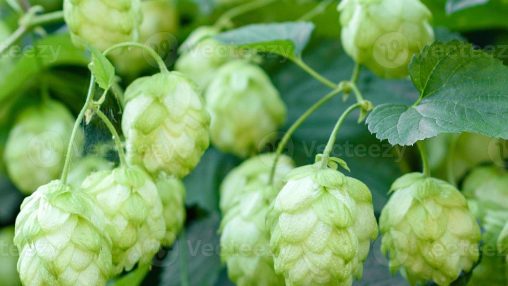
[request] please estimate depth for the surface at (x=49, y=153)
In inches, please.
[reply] ~14.6 inches
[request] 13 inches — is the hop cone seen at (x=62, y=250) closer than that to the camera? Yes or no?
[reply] yes
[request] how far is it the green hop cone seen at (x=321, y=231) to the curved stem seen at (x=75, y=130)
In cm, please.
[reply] ~7.3 centimeters
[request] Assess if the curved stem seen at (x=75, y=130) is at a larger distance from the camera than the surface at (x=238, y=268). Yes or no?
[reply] no
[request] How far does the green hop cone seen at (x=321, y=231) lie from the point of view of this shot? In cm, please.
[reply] ~24.8 centimeters
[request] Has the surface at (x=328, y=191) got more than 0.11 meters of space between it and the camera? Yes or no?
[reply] yes
